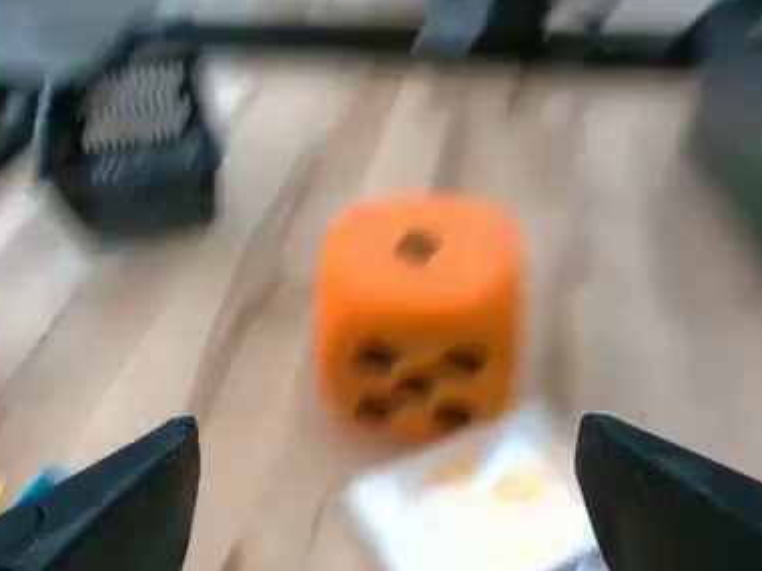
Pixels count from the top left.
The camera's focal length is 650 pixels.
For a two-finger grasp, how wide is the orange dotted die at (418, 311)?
79 millimeters

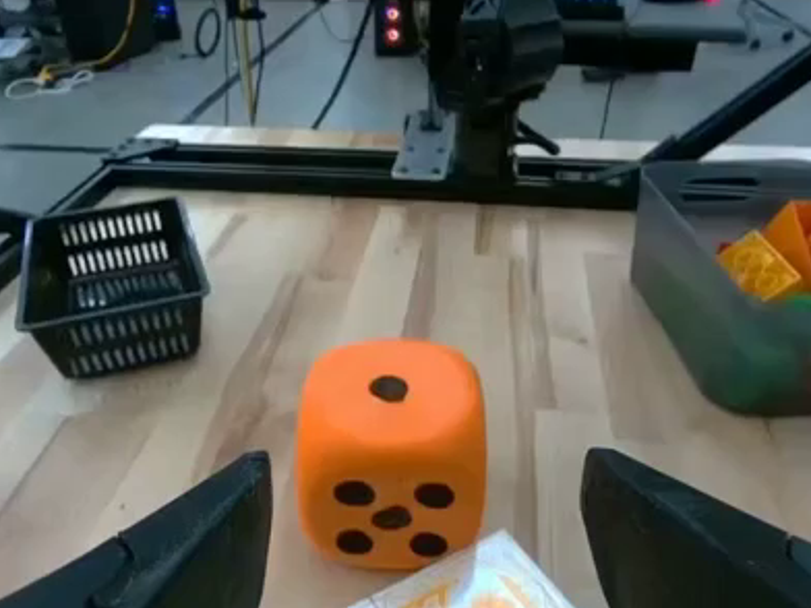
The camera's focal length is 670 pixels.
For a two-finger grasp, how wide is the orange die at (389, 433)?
78 millimeters

